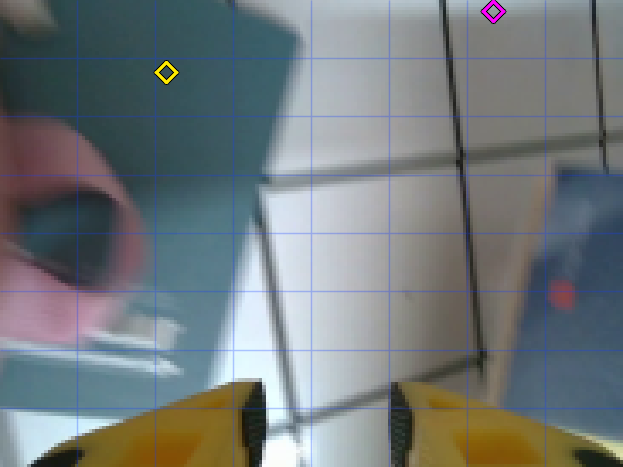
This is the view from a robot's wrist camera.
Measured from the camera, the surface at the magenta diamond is 21 cm away.
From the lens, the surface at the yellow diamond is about 15 cm away.
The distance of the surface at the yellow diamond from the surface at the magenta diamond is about 16 cm.
